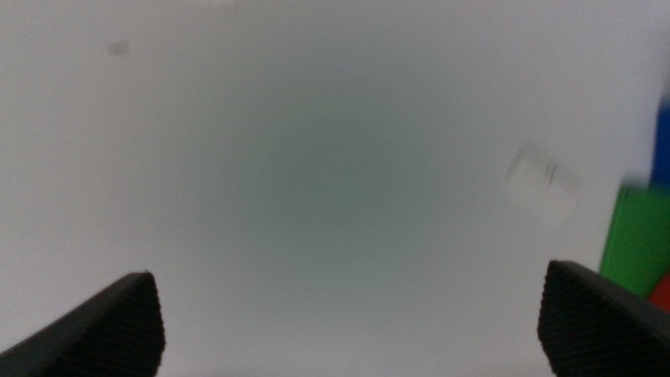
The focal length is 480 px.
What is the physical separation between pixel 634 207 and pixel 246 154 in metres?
0.264

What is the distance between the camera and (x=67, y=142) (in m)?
0.247

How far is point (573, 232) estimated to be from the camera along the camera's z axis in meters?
0.327

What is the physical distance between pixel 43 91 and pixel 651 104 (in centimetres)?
36.8

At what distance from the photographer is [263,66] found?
0.866 feet

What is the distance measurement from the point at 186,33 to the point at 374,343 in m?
0.211

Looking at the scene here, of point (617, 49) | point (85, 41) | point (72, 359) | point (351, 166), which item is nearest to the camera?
point (72, 359)

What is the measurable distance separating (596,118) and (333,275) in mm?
199

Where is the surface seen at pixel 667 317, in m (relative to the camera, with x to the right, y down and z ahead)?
(0.060, 0.023, 0.088)

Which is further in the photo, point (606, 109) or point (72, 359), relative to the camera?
point (606, 109)

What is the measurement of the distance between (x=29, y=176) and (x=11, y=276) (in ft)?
0.176

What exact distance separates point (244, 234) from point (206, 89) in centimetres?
8.2

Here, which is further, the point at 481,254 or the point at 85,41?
the point at 481,254

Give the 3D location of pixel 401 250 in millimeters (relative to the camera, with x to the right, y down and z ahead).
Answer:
(42, 38, 301)

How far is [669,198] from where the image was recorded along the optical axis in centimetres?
34.2

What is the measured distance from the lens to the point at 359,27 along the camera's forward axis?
0.274 metres

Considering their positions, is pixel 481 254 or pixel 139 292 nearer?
pixel 139 292

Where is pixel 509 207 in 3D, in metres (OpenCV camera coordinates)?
(0.113, 0.012, 0.314)

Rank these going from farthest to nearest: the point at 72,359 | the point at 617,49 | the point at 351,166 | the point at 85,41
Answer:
1. the point at 617,49
2. the point at 351,166
3. the point at 85,41
4. the point at 72,359

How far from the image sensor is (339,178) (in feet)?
0.933

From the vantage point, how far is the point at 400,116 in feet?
0.946

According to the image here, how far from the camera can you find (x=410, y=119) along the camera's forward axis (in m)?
0.290

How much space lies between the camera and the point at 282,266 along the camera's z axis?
0.283 m
